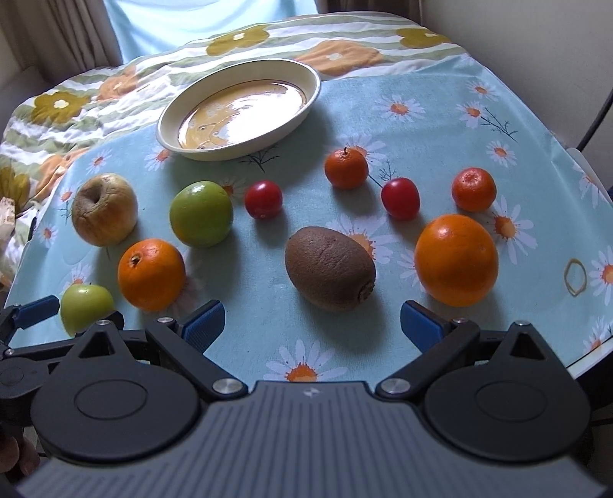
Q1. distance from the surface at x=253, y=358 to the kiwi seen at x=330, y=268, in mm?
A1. Roughly 83 mm.

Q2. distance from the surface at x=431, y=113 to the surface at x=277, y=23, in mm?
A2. Roughly 1041 mm.

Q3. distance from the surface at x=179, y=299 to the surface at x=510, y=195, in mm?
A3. Roughly 312 mm.

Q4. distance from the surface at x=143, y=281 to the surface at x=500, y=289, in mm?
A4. Roughly 267 mm.

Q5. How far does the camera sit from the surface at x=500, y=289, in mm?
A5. Roughly 181 mm.

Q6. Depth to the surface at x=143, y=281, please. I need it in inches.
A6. Roughly 7.1 in.

